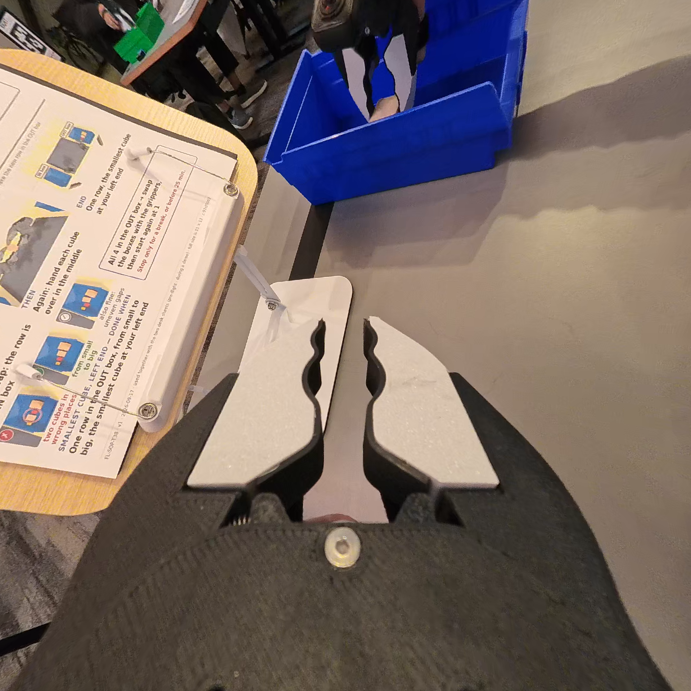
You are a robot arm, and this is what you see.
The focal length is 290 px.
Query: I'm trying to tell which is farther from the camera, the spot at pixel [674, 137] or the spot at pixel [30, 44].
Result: the spot at pixel [30, 44]
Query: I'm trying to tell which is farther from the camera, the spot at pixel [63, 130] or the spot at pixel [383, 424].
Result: the spot at pixel [63, 130]
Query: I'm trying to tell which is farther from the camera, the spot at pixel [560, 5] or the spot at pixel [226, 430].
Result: the spot at pixel [560, 5]
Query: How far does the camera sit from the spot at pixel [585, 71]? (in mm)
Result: 319mm
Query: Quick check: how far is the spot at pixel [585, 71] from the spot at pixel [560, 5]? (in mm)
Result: 132mm
